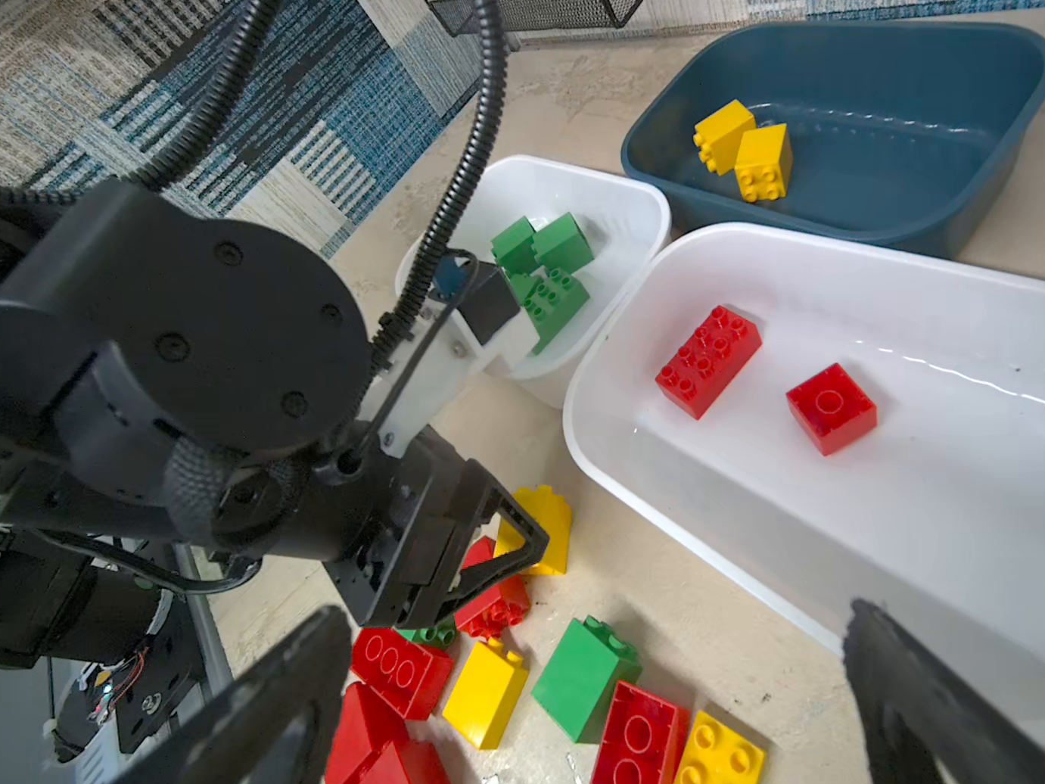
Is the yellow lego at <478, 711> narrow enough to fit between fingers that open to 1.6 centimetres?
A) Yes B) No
B
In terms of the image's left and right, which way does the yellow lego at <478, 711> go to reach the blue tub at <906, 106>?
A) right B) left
A
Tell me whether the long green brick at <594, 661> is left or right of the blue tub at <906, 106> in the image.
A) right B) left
B
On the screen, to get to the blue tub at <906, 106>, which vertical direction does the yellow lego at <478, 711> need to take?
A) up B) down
A
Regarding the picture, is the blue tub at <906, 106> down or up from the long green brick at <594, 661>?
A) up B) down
A
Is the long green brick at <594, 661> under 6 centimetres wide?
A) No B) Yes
B
